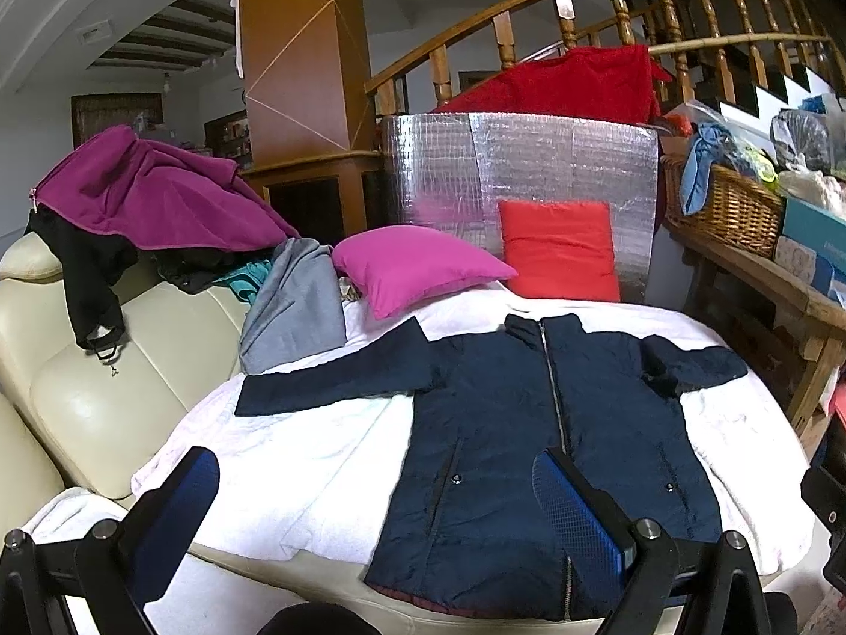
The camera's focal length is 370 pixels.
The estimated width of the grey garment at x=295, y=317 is 23.5 centimeters.
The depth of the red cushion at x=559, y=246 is 106.3 centimeters.
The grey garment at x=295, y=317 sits 86.6 centimeters from the camera.
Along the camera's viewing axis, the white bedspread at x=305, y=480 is 49.8 centimeters out.
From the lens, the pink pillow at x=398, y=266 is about 83.6 centimeters away.
